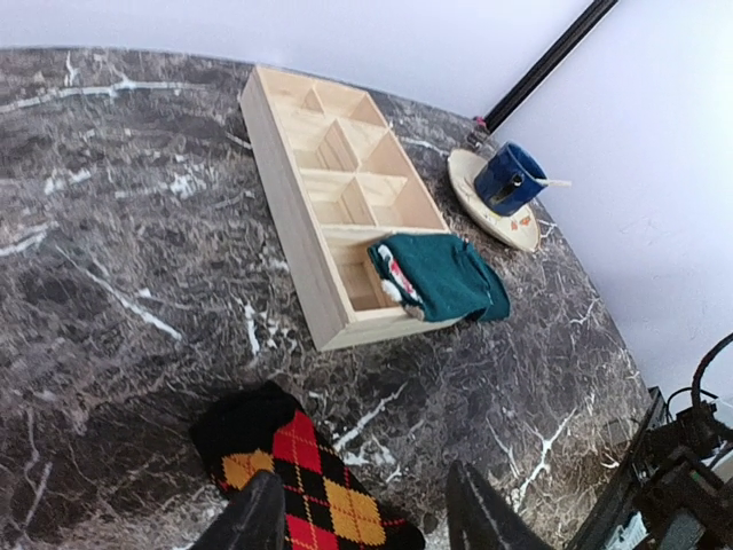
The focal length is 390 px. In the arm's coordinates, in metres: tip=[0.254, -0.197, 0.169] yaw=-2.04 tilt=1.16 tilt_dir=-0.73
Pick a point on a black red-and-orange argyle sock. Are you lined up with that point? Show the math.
Black red-and-orange argyle sock: at (255, 430)
Where the gripper would land if lowered straight down: (225, 509)
Offset right in the image ≈ 0.009 m
Offset up in the image ≈ 0.049 m
Image right, in the arm's axes = (cos(yaw), sin(yaw)) = (cos(-2.04), sin(-2.04)) = (-0.452, -0.892)
Image up, in the arm's axes = (-sin(yaw), cos(yaw)) = (0.892, -0.452)
Move = offset right × image right + offset up × image up = 0.009 × (-0.452, -0.892) + 0.049 × (0.892, -0.452) = (0.040, -0.030) m
Goal = tip + move = (0.254, -0.197) + (0.040, -0.030) = (0.294, -0.227) m
Length of the move = √(0.040² + (-0.030)²) = 0.050 m
Lined up (within 0.02 m)? 0.050 ≥ 0.02, so no
